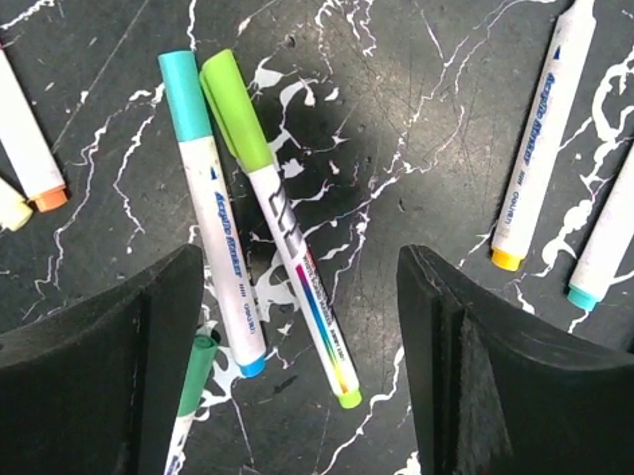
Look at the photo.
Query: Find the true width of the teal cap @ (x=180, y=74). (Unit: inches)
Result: 0.4 in
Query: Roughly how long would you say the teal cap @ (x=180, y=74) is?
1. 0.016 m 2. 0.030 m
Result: 2. 0.030 m
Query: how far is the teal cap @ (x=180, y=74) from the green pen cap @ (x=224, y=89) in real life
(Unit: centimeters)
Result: 1.6 cm
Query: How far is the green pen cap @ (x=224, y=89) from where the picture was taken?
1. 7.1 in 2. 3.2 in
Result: 1. 7.1 in
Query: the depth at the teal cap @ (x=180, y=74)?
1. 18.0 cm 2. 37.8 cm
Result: 1. 18.0 cm
